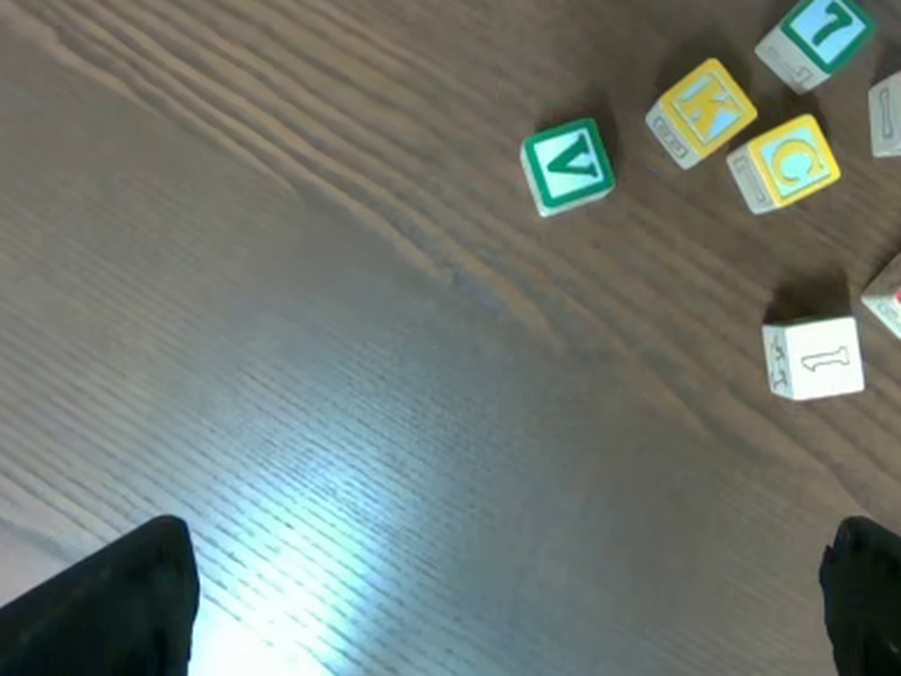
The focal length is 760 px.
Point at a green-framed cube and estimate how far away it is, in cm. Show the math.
Location: (567, 166)
Endpoints: (554, 126), (580, 205)
Apparent size = √((580 - 554)² + (205 - 126)²) = 83 px
Actual size ≈ 3.3 cm
Distance = focal length · actual size / apparent size = 760 · 3.3 / 83 = 30.2 cm
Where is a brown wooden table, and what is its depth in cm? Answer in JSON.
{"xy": [103, 226], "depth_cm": 33.1}
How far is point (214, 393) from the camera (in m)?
0.33
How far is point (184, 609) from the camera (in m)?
0.10
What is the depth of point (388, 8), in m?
0.33
